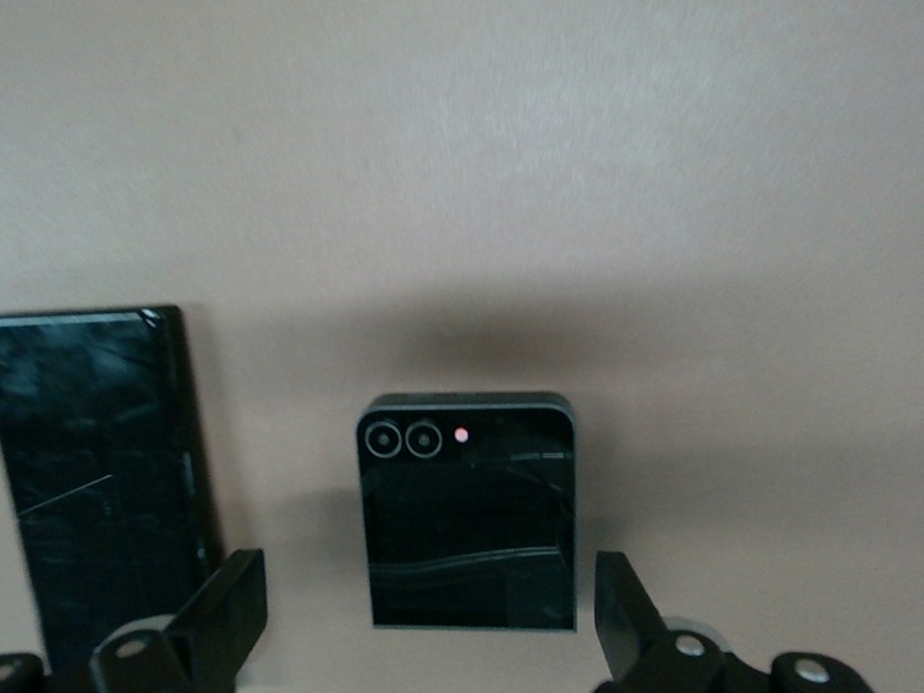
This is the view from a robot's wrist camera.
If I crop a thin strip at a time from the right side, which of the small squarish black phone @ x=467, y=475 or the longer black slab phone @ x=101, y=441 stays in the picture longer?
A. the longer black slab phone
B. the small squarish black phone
A
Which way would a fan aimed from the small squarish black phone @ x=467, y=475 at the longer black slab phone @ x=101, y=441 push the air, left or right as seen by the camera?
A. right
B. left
B
